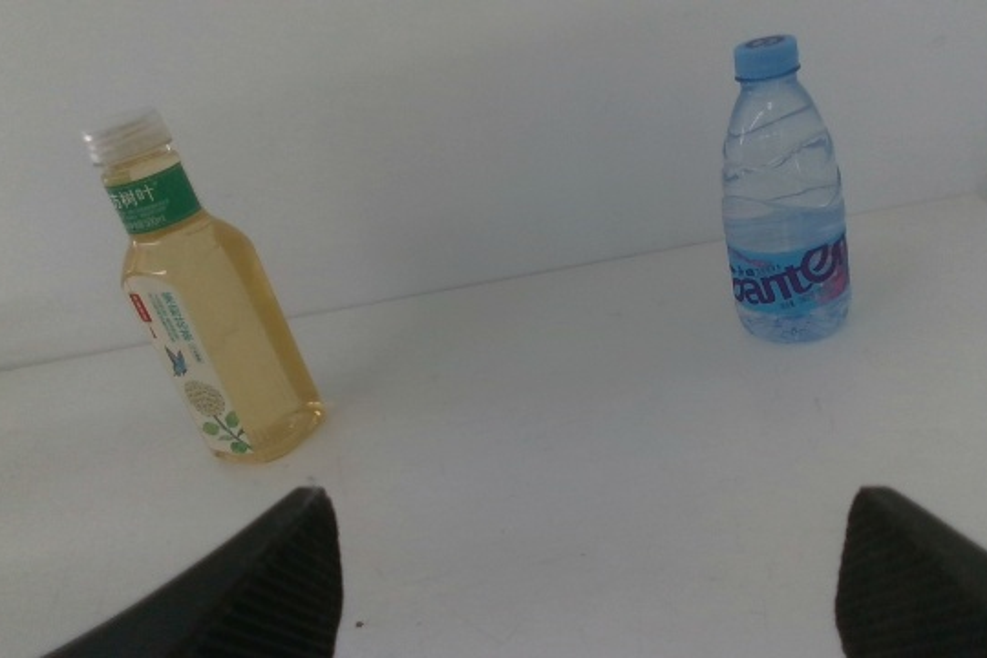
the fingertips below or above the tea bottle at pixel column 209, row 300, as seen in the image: Below
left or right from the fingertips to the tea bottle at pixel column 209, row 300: Left
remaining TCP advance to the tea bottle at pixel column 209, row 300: 12.6 in
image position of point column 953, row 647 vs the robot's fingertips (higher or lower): Lower
